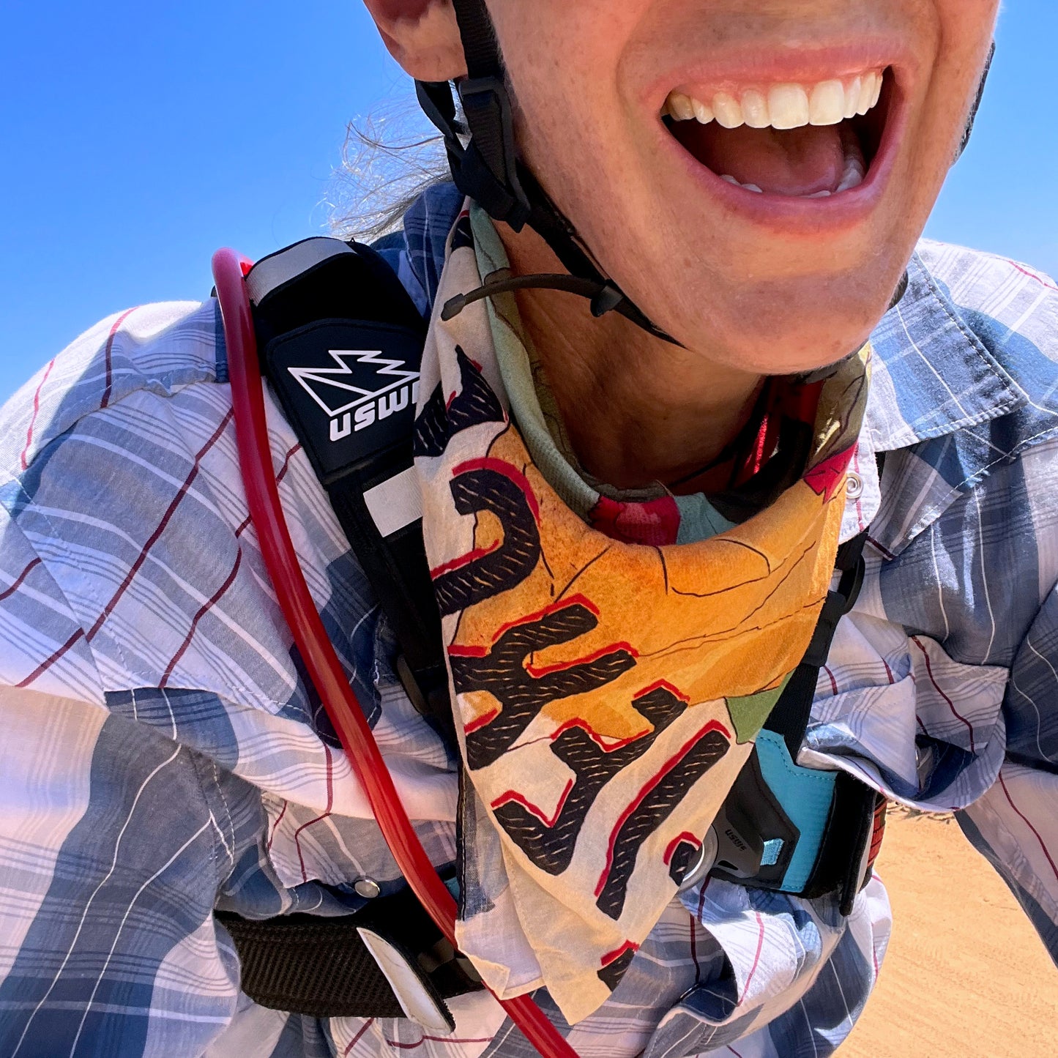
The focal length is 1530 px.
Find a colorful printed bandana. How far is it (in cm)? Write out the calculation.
Position in the image: (600, 665)
Endpoints: (466, 220), (587, 1014)
Span in pixels = √((587 - 466)² + (1014 - 220)²) = 803 px
Physical span ≈ 30.8 cm
Depth = focal length × physical span / span in pixels = 1530 × 30.8 / 803 = 58.7 cm
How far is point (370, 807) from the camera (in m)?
0.597
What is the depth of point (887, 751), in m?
0.726
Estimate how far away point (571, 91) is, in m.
0.563
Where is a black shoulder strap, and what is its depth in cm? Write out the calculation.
Position in the image: (356, 425)
Endpoints: (310, 242), (446, 734)
Span in pixels = √((446 - 310)² + (734 - 242)²) = 510 px
Physical span ≈ 19.5 cm
Depth = focal length × physical span / span in pixels = 1530 × 19.5 / 510 = 58.5 cm
